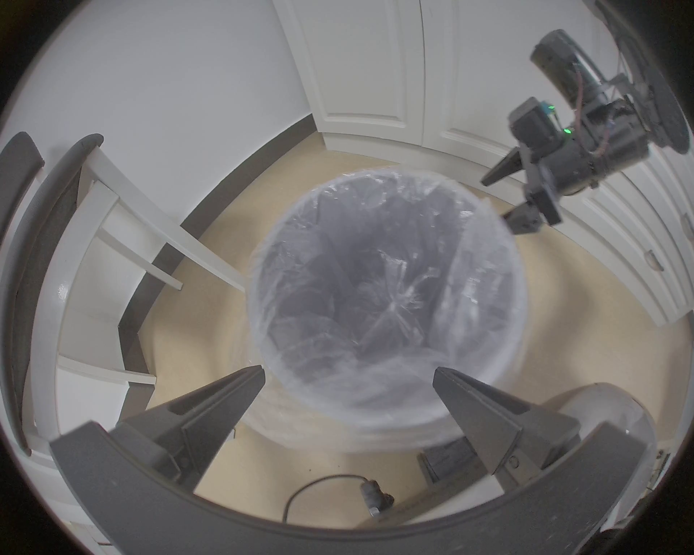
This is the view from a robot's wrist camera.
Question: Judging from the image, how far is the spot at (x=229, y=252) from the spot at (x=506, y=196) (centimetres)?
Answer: 84.2 centimeters

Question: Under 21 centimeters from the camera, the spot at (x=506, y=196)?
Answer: no

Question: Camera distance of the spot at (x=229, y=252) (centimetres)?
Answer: 52.7 centimeters

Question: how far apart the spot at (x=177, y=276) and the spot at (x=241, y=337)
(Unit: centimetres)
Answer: 43.3 centimeters

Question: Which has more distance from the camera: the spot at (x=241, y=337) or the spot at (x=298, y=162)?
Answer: the spot at (x=298, y=162)

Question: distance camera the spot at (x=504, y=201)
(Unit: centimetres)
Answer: 41.4 centimeters

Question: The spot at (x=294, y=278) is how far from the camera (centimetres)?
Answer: 17.9 centimeters

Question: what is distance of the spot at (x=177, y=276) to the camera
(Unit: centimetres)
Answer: 54.5 centimeters

